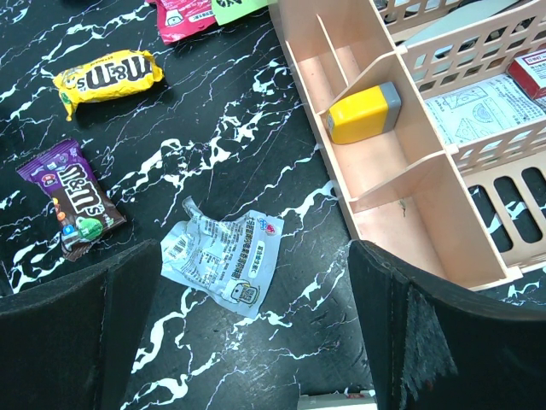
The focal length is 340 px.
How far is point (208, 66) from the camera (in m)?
0.360
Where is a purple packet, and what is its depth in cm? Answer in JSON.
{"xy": [61, 171], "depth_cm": 33.0}
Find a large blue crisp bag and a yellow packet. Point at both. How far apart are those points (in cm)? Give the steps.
Large blue crisp bag: pixel (224, 260), depth ≈ 27.0 cm
Yellow packet: pixel (124, 73), depth ≈ 34.8 cm
Offset across the image ≈ 21.7 cm
Depth offset = 34.8 − 27.0 = 7.8 cm
Total distance = √(offset across the image² + depth offset²) = √(21.7² + 7.8²) = 23.1 cm
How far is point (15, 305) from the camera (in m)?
0.073
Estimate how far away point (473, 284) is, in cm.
21.4
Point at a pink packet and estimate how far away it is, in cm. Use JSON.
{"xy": [181, 17], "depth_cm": 36.7}
